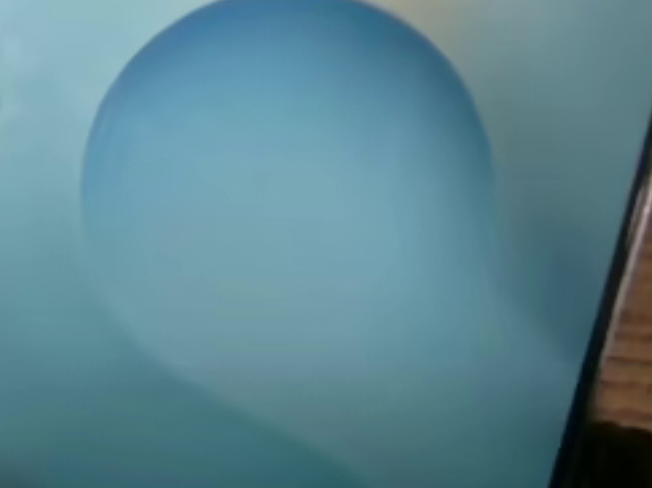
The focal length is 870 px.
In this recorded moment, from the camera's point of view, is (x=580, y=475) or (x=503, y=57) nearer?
(x=503, y=57)

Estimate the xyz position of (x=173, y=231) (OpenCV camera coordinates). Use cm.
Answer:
(-1.5, -0.1, 8.1)

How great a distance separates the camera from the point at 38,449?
0.279 ft

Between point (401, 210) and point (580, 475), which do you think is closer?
point (401, 210)

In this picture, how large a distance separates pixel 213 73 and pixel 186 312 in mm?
23

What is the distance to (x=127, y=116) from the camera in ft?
0.26

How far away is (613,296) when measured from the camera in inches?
3.65

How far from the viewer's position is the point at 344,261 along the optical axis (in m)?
0.09

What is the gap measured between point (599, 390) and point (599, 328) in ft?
0.05

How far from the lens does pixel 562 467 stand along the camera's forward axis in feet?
0.32

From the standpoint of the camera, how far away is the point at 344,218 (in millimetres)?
84

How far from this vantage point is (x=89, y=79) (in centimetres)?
7.7

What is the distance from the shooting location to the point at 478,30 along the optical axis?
0.269ft

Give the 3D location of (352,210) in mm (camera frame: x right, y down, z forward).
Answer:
(2, -3, 83)

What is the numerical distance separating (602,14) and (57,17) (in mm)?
51

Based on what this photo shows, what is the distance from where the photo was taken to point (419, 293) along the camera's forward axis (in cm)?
8.7

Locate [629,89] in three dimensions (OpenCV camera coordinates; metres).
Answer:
(0.029, -0.015, 0.086)

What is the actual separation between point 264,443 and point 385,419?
0.01 m

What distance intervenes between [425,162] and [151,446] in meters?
0.04
